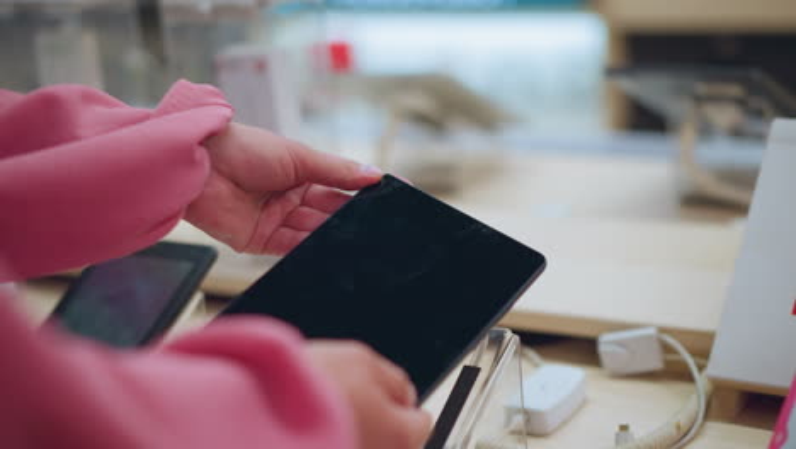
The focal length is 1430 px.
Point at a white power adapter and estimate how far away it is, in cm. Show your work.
Location: (548, 398)
Opposite edges: (507, 420), (582, 369)
Apparent span = √((582 - 507)² + (420 - 369)²) = 91 px
True span ≈ 7.0 cm
Depth = focal length · true span / apparent span = 1430 · 7.0 / 91 = 110.0 cm
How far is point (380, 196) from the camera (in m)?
1.005
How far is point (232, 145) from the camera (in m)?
1.032
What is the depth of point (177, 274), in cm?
118.9
